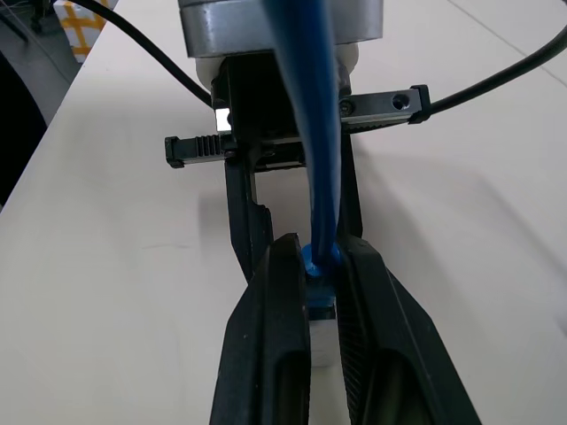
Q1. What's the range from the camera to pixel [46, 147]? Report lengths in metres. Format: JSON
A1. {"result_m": 0.23}

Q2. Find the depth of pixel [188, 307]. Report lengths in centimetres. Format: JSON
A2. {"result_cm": 16}

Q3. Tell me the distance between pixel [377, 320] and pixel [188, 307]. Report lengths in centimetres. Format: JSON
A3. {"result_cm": 11}

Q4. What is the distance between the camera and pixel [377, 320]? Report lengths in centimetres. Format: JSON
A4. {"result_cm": 6}

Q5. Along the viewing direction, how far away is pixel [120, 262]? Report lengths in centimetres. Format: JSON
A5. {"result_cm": 17}

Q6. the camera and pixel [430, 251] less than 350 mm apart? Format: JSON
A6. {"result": true}

